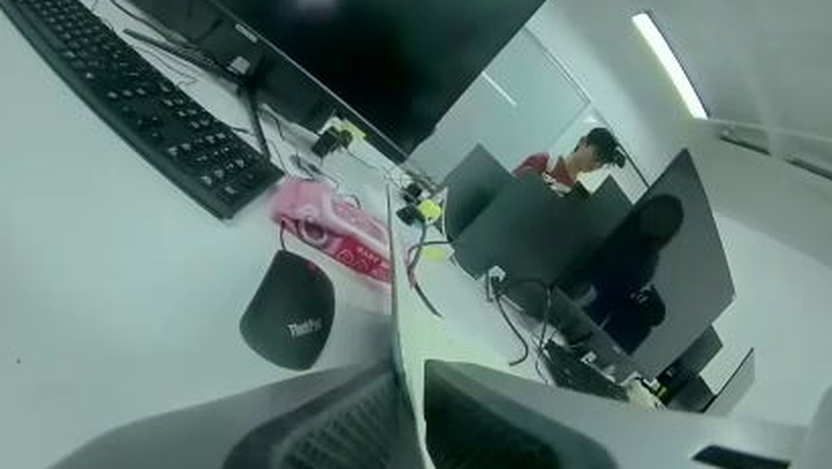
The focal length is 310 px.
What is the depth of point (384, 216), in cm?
47.2
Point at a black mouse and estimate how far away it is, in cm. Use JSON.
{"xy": [295, 311], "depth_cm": 17.7}
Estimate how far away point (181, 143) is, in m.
0.23
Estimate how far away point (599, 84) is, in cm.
317.3
